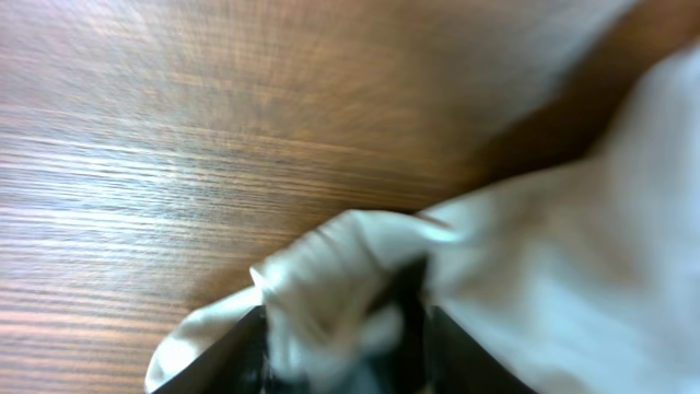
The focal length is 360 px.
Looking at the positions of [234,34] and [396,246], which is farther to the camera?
[396,246]

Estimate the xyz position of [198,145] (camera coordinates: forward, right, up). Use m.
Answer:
(0.109, -0.047, 0.016)

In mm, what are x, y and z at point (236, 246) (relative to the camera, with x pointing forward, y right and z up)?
(130, -42, -18)

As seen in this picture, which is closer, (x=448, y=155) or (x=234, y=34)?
(x=234, y=34)

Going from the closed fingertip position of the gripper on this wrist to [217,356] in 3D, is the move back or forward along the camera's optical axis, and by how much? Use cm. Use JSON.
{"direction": "back", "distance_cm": 2.9}

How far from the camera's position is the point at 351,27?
0.317ft

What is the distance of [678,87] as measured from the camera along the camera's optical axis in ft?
0.361

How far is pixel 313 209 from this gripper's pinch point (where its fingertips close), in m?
0.044

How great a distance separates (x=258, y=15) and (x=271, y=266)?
0.082 metres

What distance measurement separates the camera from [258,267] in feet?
0.437

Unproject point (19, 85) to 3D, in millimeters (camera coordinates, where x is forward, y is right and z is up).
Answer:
(96, -91, 31)

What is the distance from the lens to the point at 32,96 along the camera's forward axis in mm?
98

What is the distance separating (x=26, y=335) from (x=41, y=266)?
40 mm

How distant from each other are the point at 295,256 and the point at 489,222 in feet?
0.228

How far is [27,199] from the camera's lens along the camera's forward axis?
0.372ft

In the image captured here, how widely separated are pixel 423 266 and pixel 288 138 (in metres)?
0.066

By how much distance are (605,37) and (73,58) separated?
150 mm

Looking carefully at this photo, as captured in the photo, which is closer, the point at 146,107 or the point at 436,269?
the point at 146,107

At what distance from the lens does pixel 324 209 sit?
0.410 ft

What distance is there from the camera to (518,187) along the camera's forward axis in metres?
0.120

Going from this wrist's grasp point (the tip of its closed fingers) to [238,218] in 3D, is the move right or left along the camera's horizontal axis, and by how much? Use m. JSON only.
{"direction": "left", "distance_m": 0.038}

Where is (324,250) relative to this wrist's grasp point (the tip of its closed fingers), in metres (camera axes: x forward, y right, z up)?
(0.032, -0.008, 0.015)

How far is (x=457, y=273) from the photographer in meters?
0.130

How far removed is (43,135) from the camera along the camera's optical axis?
0.339 ft
